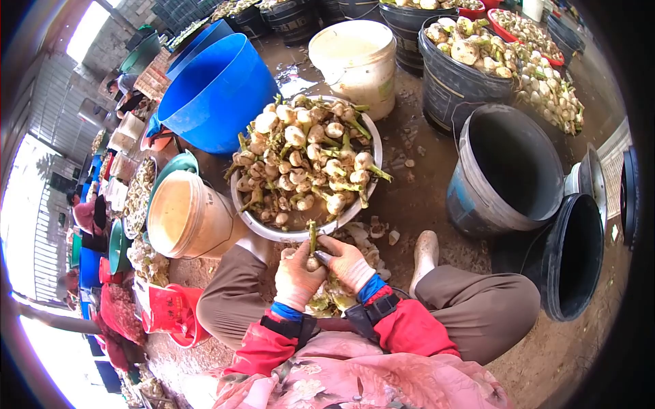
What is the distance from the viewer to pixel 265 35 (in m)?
1.360

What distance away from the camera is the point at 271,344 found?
0.983 ft

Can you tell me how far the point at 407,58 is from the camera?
0.766 m

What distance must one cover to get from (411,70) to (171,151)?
73.83 inches

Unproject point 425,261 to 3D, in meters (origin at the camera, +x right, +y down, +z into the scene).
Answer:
(0.320, 0.189, 0.552)

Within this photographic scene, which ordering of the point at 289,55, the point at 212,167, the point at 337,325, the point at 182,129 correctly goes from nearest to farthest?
the point at 337,325 → the point at 182,129 → the point at 212,167 → the point at 289,55

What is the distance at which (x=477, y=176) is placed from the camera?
13.30 inches

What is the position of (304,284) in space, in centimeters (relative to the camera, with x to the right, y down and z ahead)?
(-2.7, 15.7, 36.4)

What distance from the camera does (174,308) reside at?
0.546 metres

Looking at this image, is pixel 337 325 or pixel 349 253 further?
pixel 337 325

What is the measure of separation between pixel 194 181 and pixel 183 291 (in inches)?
16.07

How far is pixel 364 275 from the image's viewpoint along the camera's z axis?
35.5 centimetres

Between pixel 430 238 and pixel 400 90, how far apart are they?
0.720 meters

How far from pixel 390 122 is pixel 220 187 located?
990 mm

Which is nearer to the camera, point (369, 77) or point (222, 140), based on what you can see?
point (369, 77)

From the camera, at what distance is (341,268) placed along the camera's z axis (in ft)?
1.202

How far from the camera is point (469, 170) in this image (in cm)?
36.6

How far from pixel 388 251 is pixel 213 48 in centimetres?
132.0

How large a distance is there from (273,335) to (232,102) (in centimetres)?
79.8

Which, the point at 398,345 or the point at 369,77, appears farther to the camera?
the point at 369,77

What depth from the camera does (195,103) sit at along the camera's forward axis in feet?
2.099

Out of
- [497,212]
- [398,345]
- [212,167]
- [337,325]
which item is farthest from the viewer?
[212,167]

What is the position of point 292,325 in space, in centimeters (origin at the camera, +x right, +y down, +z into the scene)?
(-5.1, 23.8, 34.1)
